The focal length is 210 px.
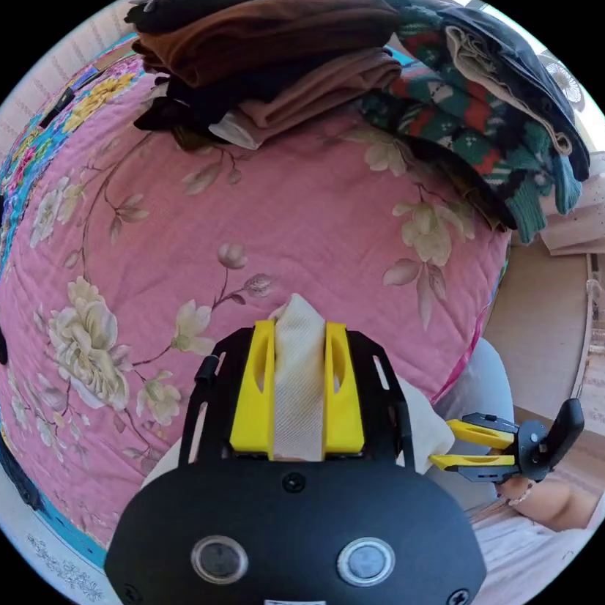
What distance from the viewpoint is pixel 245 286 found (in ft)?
0.684

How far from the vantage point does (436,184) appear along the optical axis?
251 mm

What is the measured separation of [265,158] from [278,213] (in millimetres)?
83

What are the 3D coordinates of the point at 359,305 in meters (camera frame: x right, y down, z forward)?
(0.063, 0.002, 0.224)

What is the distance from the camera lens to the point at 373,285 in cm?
22.8

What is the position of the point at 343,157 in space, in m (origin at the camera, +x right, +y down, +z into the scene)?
(0.052, -0.190, 0.232)

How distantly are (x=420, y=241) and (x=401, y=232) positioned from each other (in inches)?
1.17

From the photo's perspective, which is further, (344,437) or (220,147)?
(220,147)

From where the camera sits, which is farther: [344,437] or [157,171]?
[157,171]

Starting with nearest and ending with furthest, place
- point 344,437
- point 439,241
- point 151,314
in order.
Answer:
point 344,437 → point 151,314 → point 439,241

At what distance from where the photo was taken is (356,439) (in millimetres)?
58

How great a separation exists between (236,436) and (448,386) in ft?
1.154

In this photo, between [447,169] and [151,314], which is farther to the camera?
[447,169]

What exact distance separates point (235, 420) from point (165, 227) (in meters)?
0.235

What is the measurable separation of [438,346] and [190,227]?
1.132 feet

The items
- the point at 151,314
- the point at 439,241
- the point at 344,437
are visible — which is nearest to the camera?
the point at 344,437

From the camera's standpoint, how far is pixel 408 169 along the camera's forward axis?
246 mm

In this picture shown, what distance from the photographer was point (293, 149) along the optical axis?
0.738ft

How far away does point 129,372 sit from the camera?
0.618 ft

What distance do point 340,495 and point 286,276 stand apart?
0.636 ft

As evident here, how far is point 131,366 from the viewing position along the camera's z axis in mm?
189

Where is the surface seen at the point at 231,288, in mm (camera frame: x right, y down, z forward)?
(-74, -16, 207)

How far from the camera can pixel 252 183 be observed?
0.712ft
